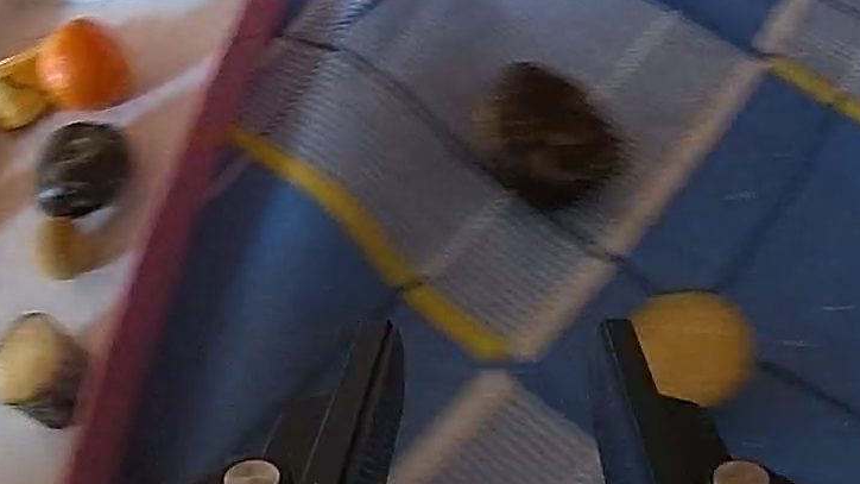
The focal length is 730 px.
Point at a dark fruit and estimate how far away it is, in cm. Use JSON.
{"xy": [549, 150], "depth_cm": 22.7}
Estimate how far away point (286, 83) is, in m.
0.281
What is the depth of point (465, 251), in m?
0.236
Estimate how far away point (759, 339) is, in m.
0.210
